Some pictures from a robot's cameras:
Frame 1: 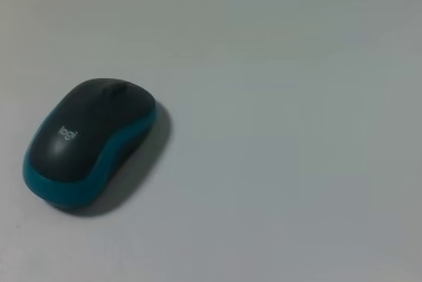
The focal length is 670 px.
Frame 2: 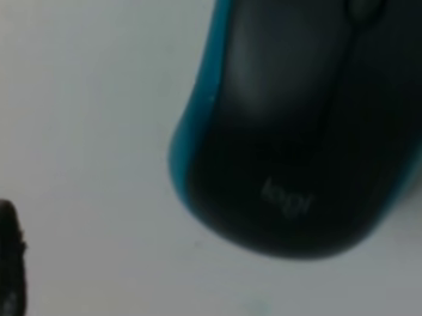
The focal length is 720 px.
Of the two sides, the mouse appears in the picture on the right.
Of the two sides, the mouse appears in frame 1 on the left.
